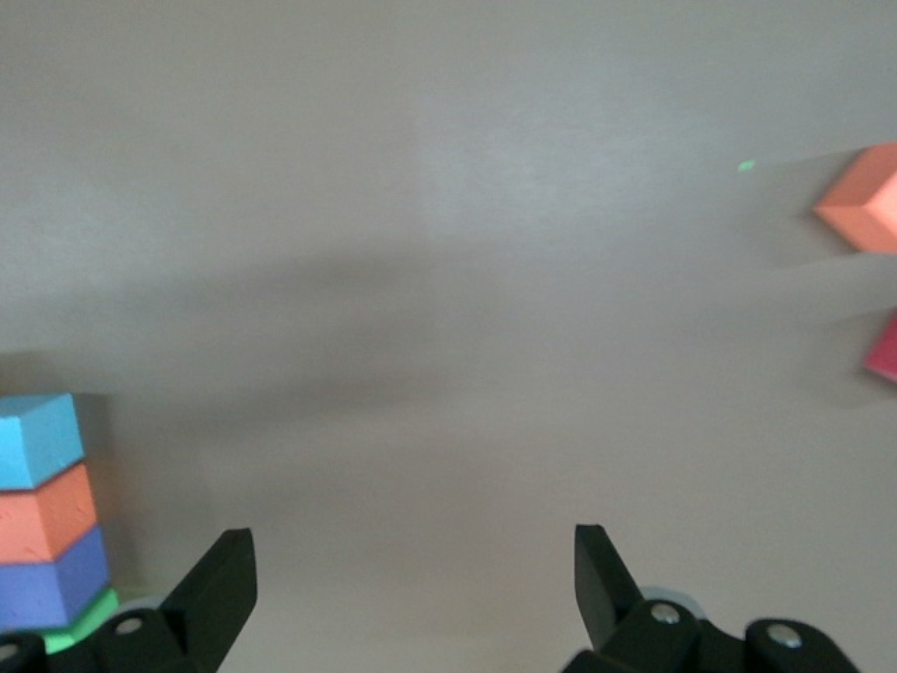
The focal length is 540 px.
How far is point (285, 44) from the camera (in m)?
0.415
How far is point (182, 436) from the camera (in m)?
0.483
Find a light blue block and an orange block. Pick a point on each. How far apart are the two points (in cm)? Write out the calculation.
Light blue block: pixel (38, 424), depth ≈ 43.3 cm
Orange block: pixel (45, 519), depth ≈ 43.9 cm
Gap in the image plane ≈ 7.9 cm
Depth gap = 43.9 − 43.3 = 0.6 cm
Total distance = √(gap in the image plane² + depth gap²) = √(7.9² + 0.6²) = 7.9 cm
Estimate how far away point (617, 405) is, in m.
0.482
